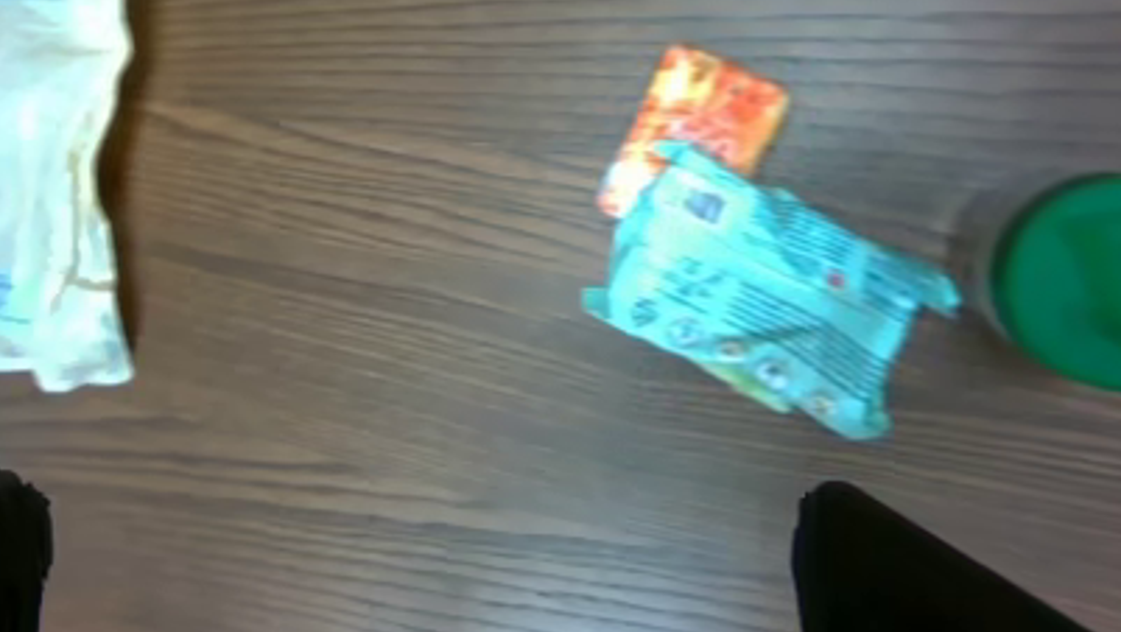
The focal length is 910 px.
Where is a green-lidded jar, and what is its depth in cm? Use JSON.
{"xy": [1114, 269], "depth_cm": 27.2}
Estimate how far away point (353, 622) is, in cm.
44.8
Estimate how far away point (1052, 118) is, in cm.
34.7
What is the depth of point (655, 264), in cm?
35.4
